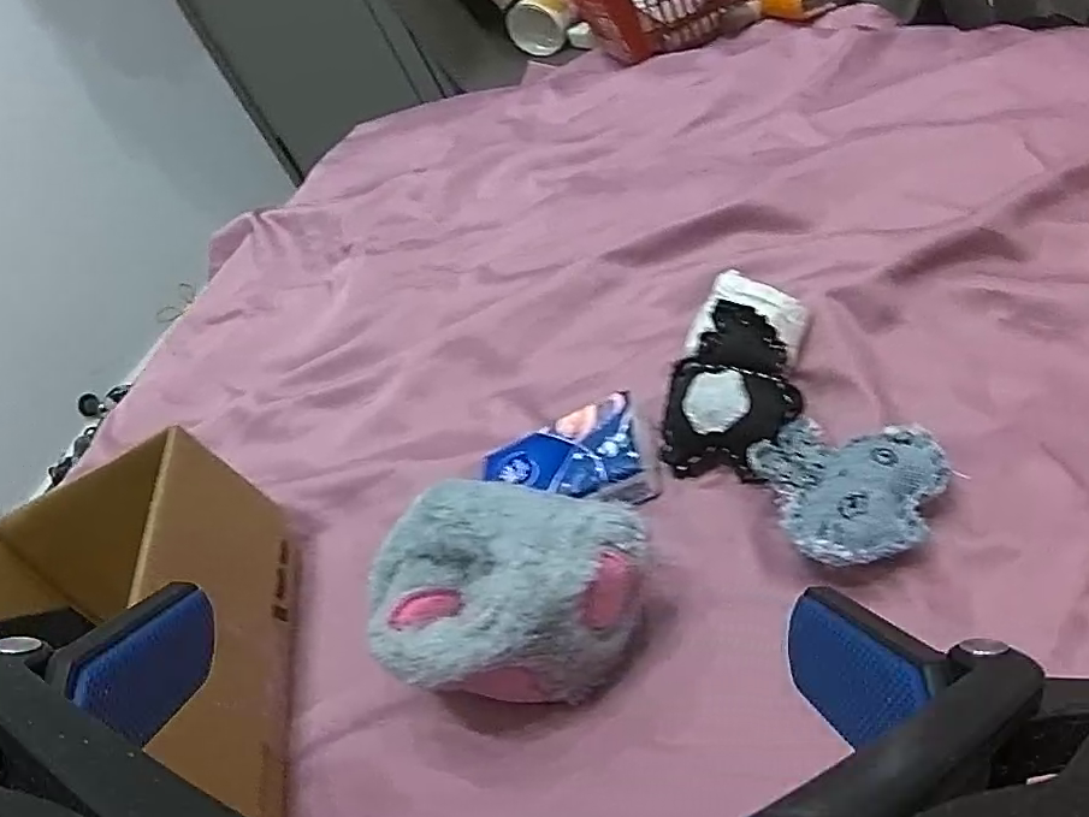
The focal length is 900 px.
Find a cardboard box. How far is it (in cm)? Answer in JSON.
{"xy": [155, 517], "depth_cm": 35.0}
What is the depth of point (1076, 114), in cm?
38.3
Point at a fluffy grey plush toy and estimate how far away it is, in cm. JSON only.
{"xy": [503, 588], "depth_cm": 27.8}
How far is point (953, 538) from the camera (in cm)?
27.3
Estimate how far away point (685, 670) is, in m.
0.29
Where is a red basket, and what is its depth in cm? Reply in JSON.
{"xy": [669, 7], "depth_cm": 66.0}
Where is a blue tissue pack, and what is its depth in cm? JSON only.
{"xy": [590, 453], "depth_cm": 35.4}
